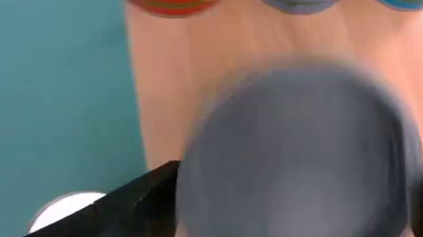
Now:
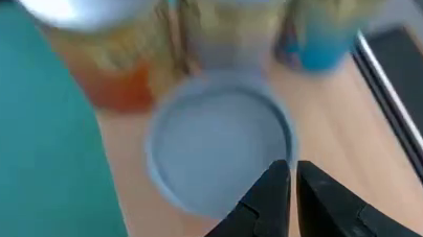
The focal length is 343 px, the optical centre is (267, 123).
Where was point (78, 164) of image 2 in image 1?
[97, 70]
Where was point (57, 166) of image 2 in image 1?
[73, 69]
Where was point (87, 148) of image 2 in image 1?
[109, 55]
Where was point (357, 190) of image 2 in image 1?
out of view
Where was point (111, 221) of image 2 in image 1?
[126, 140]
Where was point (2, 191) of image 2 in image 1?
[12, 85]
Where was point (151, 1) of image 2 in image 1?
out of view
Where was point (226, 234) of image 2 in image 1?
on the gripper
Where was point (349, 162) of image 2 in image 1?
out of view
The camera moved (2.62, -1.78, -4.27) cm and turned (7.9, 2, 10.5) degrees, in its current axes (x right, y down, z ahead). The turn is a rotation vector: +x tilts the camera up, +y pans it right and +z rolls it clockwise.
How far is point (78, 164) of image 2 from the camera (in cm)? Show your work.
Same point in image 1: (97, 70)
Lens distortion: small
With the camera's turn undone = (97, 70) rotated by (-7.9, -2, -10.5) degrees = (80, 150)
Parallax in y = 150 − 164 = -14 px
Pixels from centre = 150 − 123 = 27 px
Depth = (focal length × move down − pixels from centre × move ahead) ÷ parallax = (343 × (-1.78) − 27 × (-4.27)) ÷ (-14) = (-610.54 − (-115.29)) ÷ (-14) = -495.25 ÷ (-14) = 35.4 cm
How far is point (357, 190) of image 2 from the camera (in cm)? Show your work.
Same point in image 1: out of view, so can't triangulate
Depth by eye ≈ 23.3 cm
